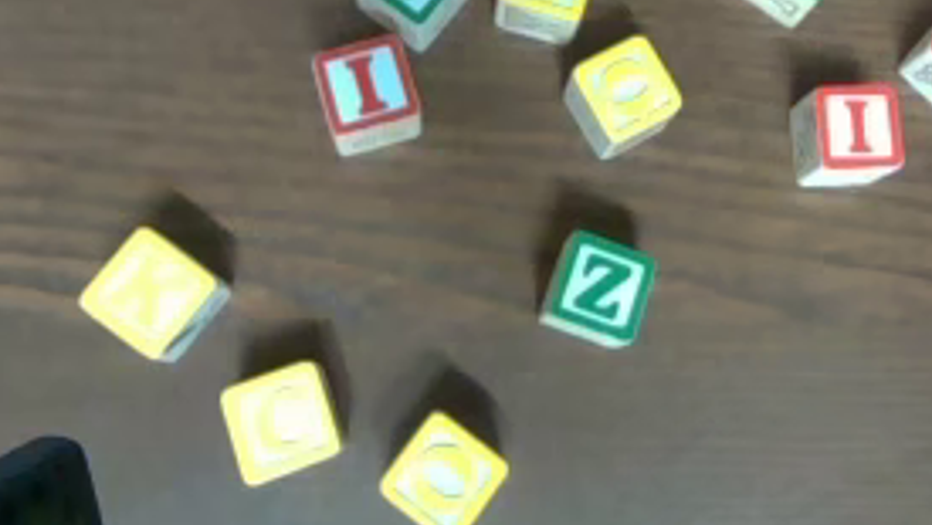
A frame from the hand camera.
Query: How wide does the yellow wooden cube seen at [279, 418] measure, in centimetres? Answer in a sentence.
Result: From the image, the width of the yellow wooden cube seen at [279, 418] is estimated at 3.1 cm.
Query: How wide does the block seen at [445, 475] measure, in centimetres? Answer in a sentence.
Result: From the image, the width of the block seen at [445, 475] is estimated at 3.0 cm.
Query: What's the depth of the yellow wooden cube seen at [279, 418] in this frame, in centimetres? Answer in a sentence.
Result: In camera coordinates, the yellow wooden cube seen at [279, 418] has a depth of 33.5 cm.
